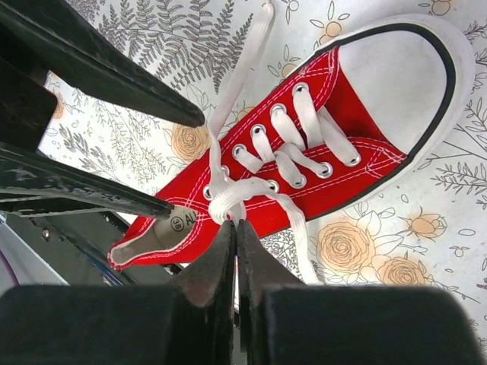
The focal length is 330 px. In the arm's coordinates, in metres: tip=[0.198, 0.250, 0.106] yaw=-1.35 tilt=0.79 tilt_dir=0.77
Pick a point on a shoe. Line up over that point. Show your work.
Shoe: at (362, 110)
Spot straight below the gripper: (280, 198)
Gap right in the image ~ 0.042 m
Gap up in the image ~ 0.051 m
Image right, in the arm's axes = (cos(yaw), sin(yaw)) = (cos(-1.35), sin(-1.35)) = (0.219, -0.976)
Image up, in the arm's axes = (-sin(yaw), cos(yaw)) = (0.976, 0.219)
Move = gap right * image right + gap up * image up = 0.042 * (0.219, -0.976) + 0.051 * (0.976, 0.219) = (0.059, -0.030) m
Goal = tip + move = (0.198, 0.250) + (0.059, -0.030) = (0.257, 0.220) m
Length of the move = sqrt(0.059**2 + (-0.030)**2) = 0.066 m
Lined up already (within 0.02 m)? 0.066 >= 0.02, so no
